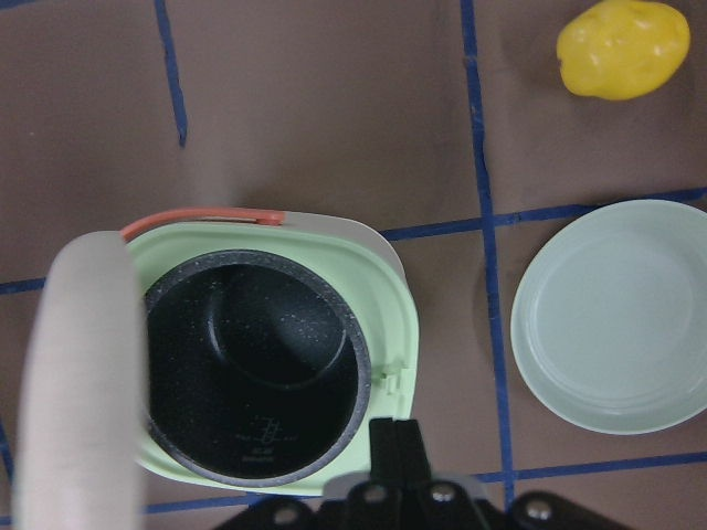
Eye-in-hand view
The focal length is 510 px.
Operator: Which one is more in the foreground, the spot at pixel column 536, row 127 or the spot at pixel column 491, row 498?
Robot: The spot at pixel column 536, row 127 is closer.
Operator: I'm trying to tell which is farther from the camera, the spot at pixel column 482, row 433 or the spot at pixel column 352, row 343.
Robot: The spot at pixel column 482, row 433.
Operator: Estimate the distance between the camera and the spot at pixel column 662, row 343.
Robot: Depth: 435 mm.
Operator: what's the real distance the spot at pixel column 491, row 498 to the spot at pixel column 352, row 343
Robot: approx 303 mm
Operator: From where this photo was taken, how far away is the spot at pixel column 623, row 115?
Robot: Roughly 408 mm from the viewpoint.
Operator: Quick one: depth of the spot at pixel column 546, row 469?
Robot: The depth is 472 mm.
